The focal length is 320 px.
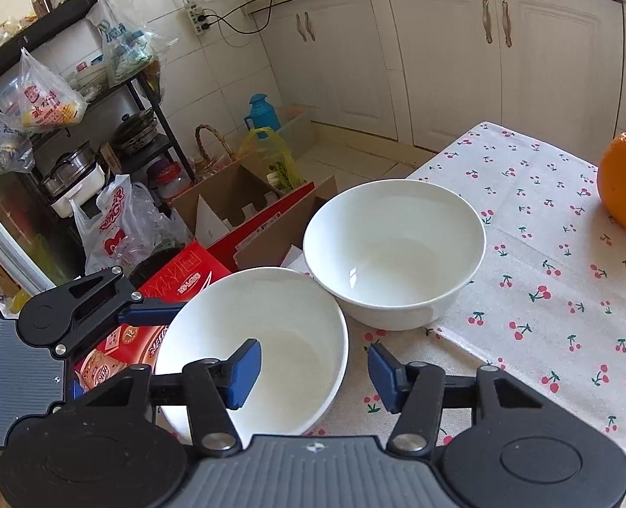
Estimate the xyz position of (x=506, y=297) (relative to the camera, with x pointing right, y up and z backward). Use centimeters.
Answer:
(13.5, -2.9, -19.5)

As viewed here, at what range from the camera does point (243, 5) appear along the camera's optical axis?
1215mm

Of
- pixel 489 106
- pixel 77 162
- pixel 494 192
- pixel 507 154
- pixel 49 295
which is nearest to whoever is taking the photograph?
pixel 49 295

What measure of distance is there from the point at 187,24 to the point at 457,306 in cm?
163.5

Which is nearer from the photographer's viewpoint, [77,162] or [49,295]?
[49,295]

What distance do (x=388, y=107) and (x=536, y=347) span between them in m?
1.22

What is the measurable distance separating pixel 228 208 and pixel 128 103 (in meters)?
0.83

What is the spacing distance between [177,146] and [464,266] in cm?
122.6

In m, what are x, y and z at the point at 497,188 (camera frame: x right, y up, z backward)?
(0.177, 0.066, -0.271)

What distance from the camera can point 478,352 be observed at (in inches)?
6.89

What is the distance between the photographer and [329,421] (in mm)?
173

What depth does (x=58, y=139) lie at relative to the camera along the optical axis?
1.04m

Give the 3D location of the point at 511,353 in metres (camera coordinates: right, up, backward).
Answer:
(0.124, -0.061, -0.168)

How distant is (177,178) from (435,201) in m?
1.24

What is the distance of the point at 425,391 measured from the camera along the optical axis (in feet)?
0.25

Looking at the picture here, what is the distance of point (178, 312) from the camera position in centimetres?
18.7

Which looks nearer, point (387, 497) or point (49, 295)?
point (387, 497)

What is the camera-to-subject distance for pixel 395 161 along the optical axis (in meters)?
1.36

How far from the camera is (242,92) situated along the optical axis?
1518mm

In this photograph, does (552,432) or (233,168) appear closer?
(552,432)

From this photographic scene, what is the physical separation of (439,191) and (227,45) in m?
1.59

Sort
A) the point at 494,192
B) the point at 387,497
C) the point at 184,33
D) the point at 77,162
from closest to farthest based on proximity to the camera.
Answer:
the point at 387,497, the point at 494,192, the point at 77,162, the point at 184,33

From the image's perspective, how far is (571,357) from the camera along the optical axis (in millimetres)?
151
